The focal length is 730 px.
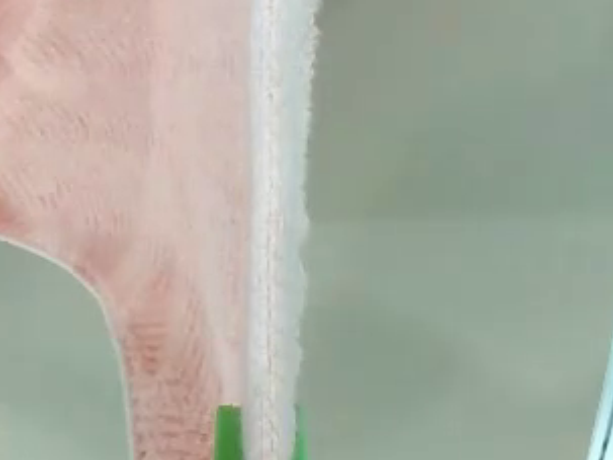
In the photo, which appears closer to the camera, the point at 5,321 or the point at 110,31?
the point at 110,31

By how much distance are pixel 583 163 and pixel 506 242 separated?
78mm

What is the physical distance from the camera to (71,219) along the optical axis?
0.470 m

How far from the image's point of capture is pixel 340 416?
0.538 metres

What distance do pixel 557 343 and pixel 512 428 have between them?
7.6cm

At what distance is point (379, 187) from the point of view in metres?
0.494

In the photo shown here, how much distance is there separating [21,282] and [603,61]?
444mm

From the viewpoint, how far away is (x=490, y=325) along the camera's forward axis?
0.520 m

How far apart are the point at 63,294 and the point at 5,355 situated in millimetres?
75

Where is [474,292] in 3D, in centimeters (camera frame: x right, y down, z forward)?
(12.0, 4.4, 51.3)

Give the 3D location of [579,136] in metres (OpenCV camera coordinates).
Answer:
(0.190, -0.065, 0.485)

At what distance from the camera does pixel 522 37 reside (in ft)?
1.537

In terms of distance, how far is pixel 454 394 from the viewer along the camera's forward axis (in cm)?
53.3

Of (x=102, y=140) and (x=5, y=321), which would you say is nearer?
(x=102, y=140)

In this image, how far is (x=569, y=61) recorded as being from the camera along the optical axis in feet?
1.548

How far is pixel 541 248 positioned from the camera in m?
0.505

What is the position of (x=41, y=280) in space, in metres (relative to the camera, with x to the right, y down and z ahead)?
(-0.192, 0.036, 0.510)

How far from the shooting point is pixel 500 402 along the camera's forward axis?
0.535 meters

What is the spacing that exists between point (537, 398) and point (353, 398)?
0.143m

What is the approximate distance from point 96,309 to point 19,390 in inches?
3.93

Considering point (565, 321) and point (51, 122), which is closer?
point (51, 122)
